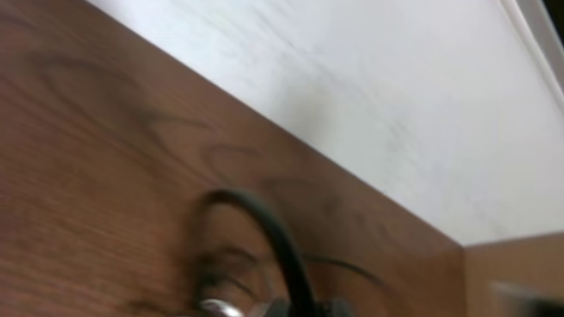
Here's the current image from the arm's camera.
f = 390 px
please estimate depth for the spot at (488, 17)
about 0.400 metres
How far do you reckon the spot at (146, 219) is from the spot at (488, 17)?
about 0.427 metres
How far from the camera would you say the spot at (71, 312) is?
about 0.363 metres
